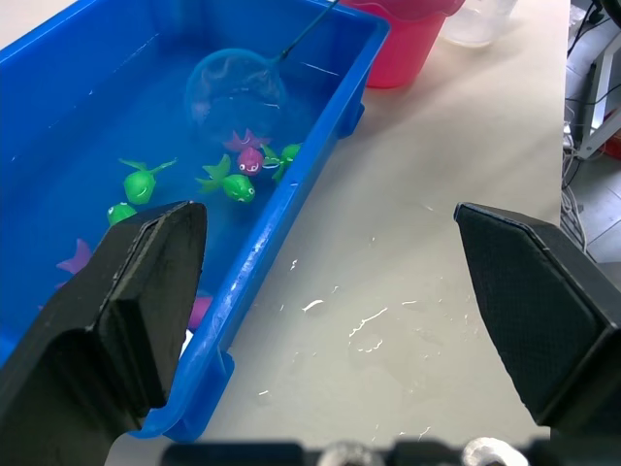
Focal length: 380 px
Input: Pixel <415, 153> is it farther from camera than pixel <389, 357>?
Output: yes
Input: How far from the camera would you say the table seen at <427, 321> is in centimetres? Tell me briefly.
Output: Estimated at 25.1 centimetres.
Input: Camera-to-pixel <291, 325> range in centimetres? Tell me briefly.
Output: Around 24.1 centimetres.
Input: From where this photo was taken, how far away is pixel <108, 247> in centimetres? Tell me briefly.
Output: Somewhere near 6.5 centimetres.
Input: Can you tell how far pixel <405, 177> is from the camera in centimetres? Tell me briefly.
Output: Estimated at 32.3 centimetres.
